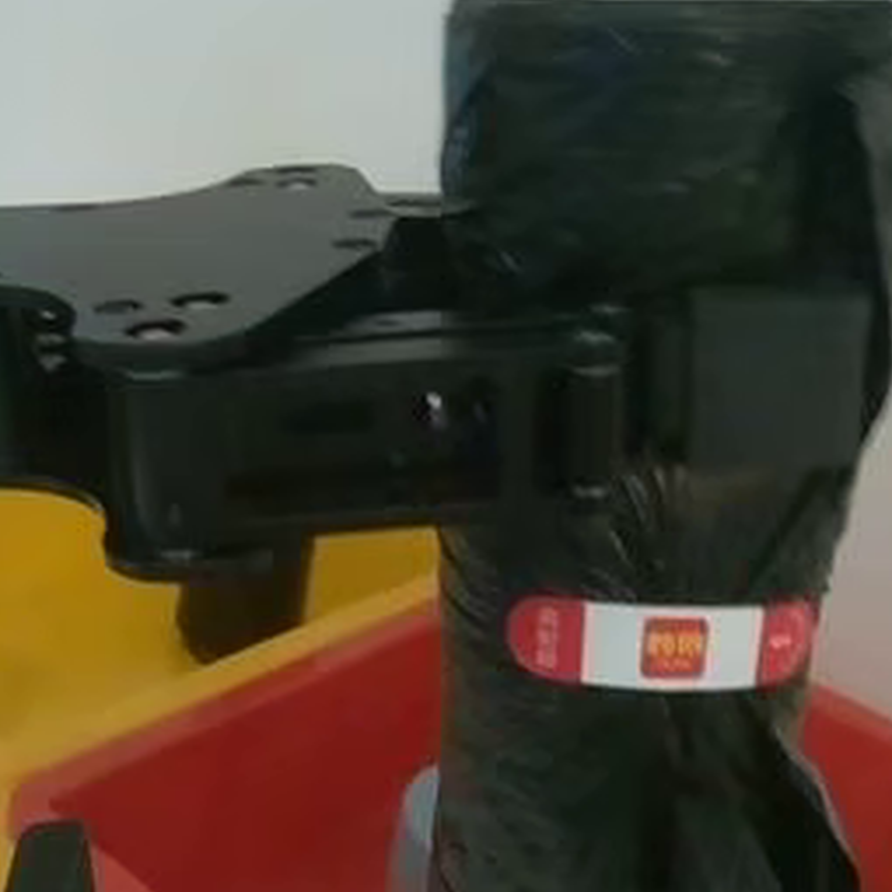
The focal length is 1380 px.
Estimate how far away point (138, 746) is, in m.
0.35
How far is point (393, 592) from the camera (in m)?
0.45
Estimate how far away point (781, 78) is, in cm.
13.0
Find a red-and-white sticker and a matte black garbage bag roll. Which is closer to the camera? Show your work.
Red-and-white sticker: at (596, 645), depth ≈ 15.5 cm
Matte black garbage bag roll: at (645, 148), depth ≈ 13.3 cm
Depths: 13.3 < 15.5
Closer: matte black garbage bag roll
